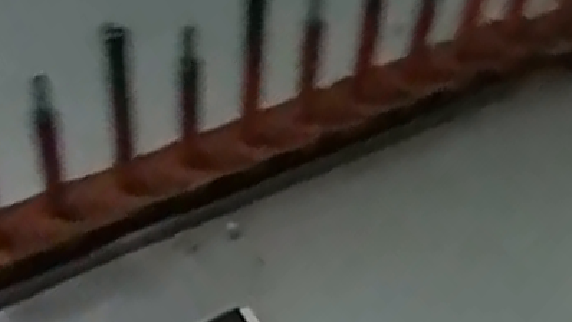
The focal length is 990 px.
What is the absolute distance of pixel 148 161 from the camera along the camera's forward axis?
69.8 centimetres

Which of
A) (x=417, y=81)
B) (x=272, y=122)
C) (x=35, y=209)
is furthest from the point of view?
(x=417, y=81)

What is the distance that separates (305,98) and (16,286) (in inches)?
10.03

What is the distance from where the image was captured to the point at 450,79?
85.5 cm

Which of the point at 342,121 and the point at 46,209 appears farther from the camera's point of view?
the point at 342,121

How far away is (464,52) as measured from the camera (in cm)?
85.2

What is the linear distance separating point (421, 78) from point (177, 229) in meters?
0.24

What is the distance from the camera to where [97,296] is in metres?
0.68

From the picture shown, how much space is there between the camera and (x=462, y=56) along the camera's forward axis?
2.802ft

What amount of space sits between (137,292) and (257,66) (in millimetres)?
184

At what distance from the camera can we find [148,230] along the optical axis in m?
0.73

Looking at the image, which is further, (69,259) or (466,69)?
(466,69)

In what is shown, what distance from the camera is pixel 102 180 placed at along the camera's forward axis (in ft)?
2.29

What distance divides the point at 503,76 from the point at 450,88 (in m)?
0.05

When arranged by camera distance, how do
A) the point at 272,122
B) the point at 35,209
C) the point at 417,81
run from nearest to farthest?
the point at 35,209 → the point at 272,122 → the point at 417,81

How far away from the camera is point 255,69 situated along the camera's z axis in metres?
0.71

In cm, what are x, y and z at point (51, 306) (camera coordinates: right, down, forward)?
(-16.1, 10.0, 66.8)

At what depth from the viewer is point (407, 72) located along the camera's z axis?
82.1 centimetres

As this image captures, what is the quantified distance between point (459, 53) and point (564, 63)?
0.09 metres

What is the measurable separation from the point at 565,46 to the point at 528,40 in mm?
39

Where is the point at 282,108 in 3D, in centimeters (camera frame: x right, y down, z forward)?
(-0.3, -4.0, 74.7)

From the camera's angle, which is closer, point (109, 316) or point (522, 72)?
point (109, 316)

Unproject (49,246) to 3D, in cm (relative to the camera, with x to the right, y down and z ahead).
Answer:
(-16.0, 5.8, 65.7)
